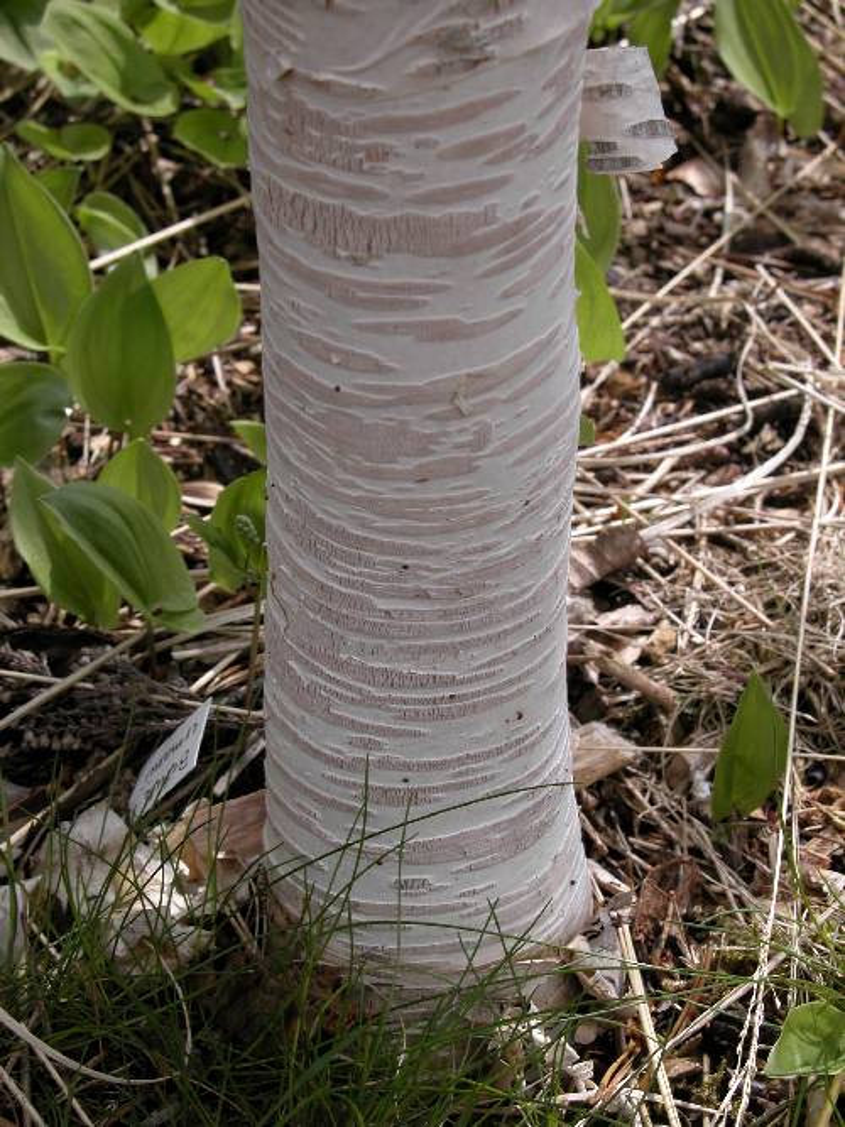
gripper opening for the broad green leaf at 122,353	3.8 cm
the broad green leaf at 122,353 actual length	6.4 cm
